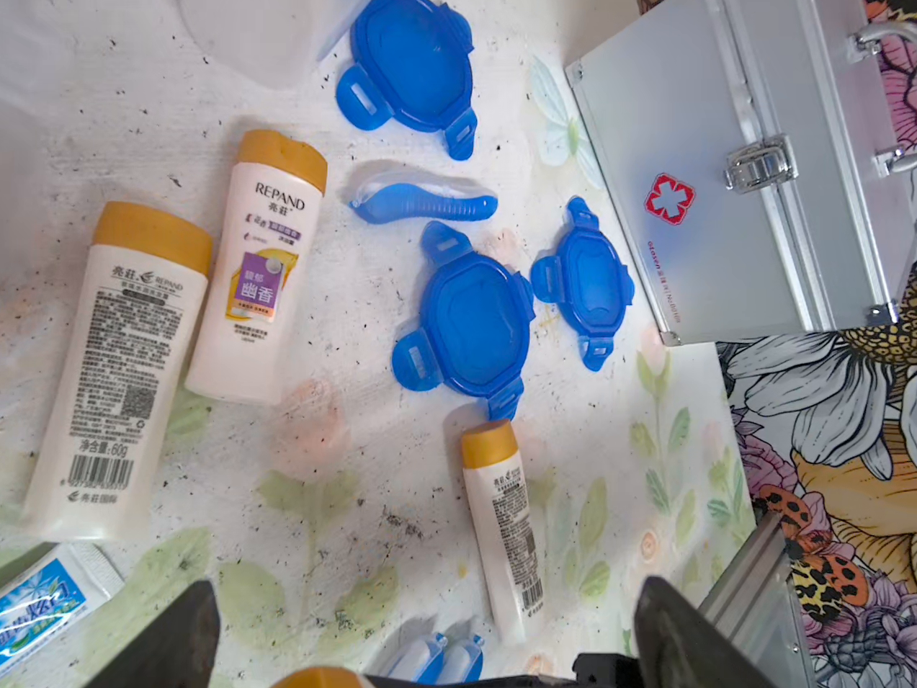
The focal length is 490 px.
Operator: how far sideways is the small white bottle at (493,470) from the tool tip
Give it in mm.
Robot: 36 millimetres to the right
Operator: Say how far the tool tip is from the toothpaste tube at (70,581). Give it in mm.
Robot: 163 millimetres
